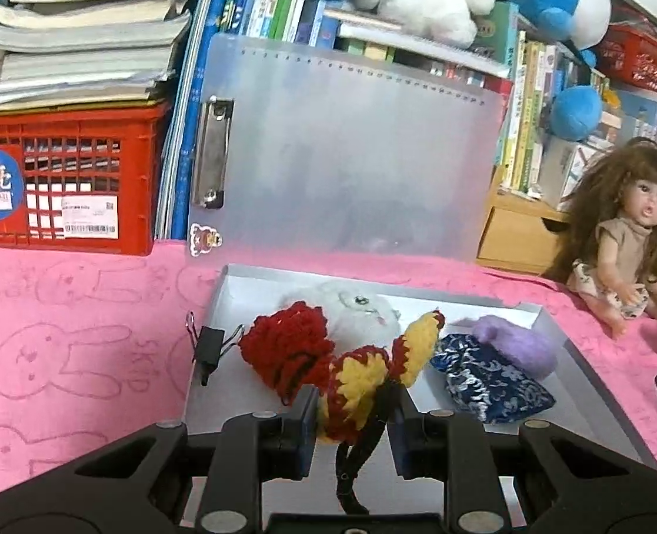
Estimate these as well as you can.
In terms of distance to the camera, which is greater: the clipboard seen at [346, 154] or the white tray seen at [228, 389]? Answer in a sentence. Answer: It would be the clipboard.
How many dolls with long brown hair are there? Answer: There is one doll with long brown hair.
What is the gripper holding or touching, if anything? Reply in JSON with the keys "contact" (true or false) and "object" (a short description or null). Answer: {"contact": true, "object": "red-and-yellow crocheted item with a dark brown middle"}
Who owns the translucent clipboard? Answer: I can't tell from the photo who owns the clipboard.
